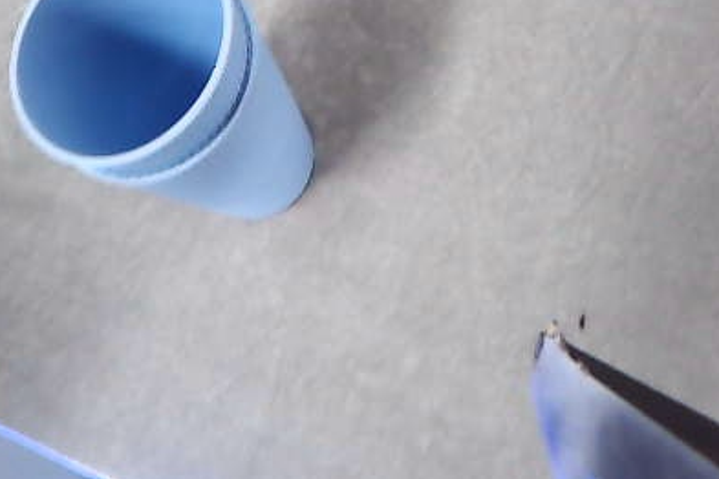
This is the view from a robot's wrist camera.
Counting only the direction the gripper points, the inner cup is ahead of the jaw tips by 196 millimetres.
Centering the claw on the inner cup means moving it 52 millimetres left and 13 millimetres up.
